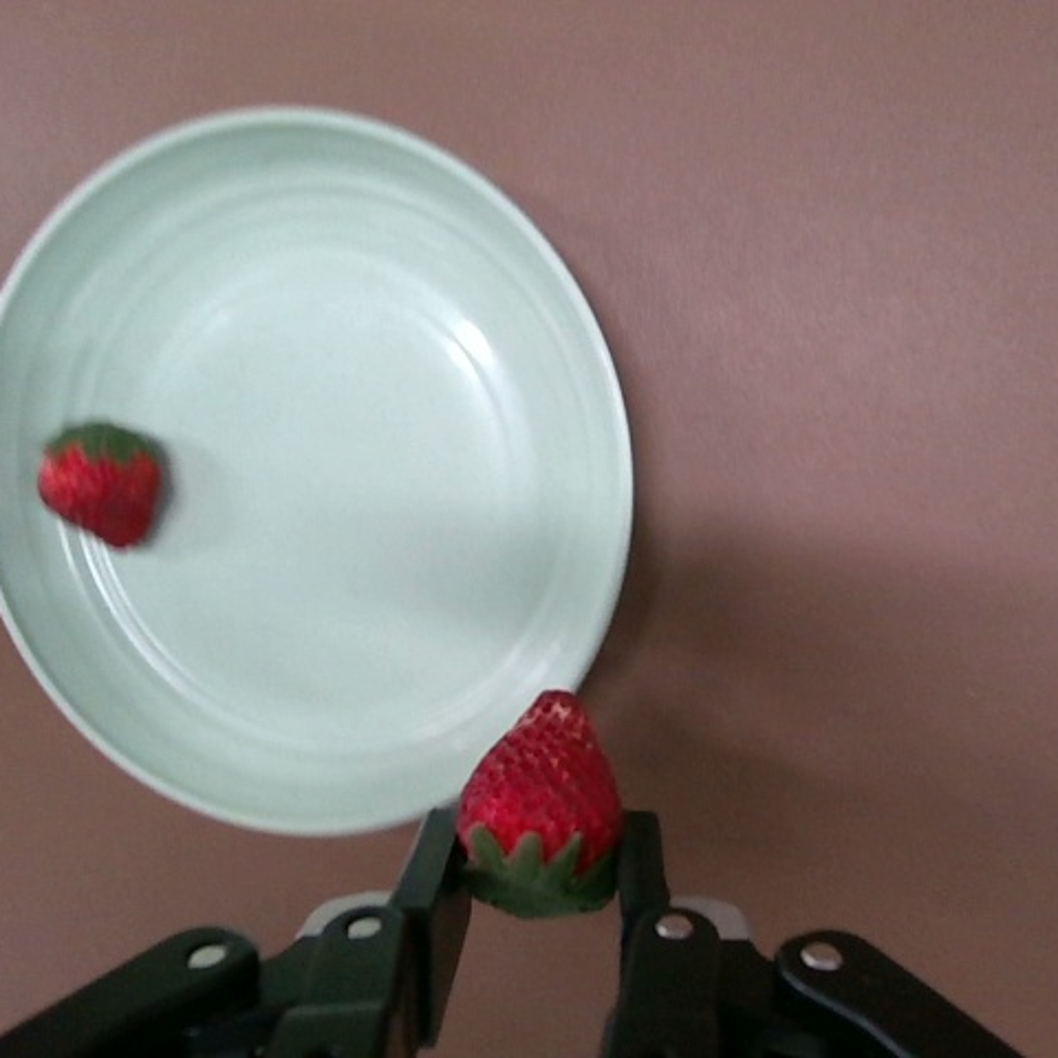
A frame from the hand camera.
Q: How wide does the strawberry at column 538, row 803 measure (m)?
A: 0.028 metres
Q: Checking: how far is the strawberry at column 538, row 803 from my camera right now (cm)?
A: 14.1 centimetres
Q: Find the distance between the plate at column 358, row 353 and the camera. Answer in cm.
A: 24.6 centimetres
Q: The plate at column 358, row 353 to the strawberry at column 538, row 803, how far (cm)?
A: 15.5 centimetres
